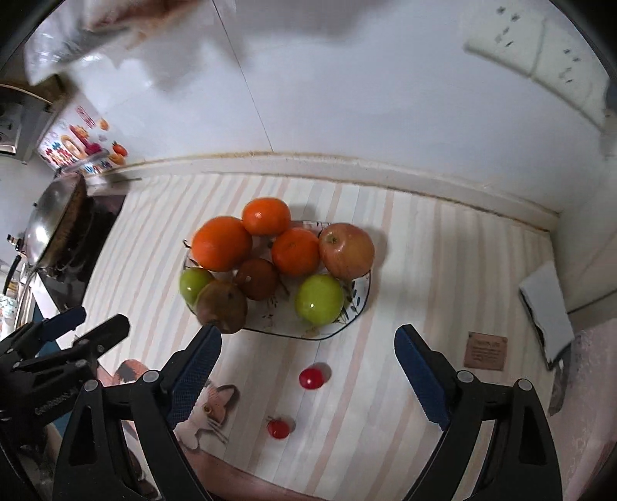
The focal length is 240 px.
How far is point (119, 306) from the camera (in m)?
0.37
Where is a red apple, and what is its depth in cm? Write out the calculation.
Pixel: (346, 247)
Edge pixels: (346, 223), (346, 279)
Span in pixels = 279 - 223 = 56 px
Physical span ≈ 6.3 cm
Distance = focal length · physical span / span in pixels = 240 · 6.3 / 56 = 27.0 cm
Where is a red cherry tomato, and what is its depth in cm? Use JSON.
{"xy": [311, 378], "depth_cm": 25.4}
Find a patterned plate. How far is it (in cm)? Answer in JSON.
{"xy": [275, 317], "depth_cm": 30.3}
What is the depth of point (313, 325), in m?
0.29
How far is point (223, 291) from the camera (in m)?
0.25
